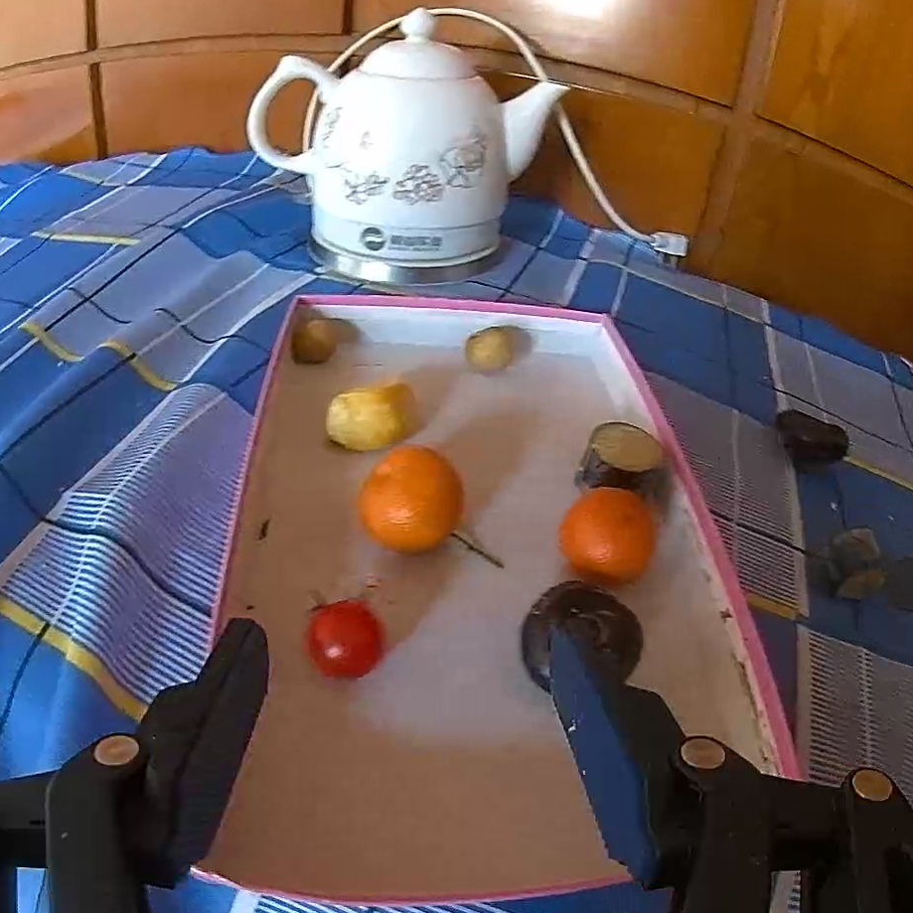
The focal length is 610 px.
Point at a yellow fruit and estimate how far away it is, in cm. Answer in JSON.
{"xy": [370, 416], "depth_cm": 27.9}
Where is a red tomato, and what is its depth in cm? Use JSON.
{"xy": [345, 640], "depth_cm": 19.7}
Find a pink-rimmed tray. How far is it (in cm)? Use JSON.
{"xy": [249, 515], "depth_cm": 23.8}
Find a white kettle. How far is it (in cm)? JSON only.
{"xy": [407, 156], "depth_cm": 37.2}
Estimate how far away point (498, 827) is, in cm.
17.0
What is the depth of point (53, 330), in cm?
34.9
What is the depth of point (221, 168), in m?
0.626
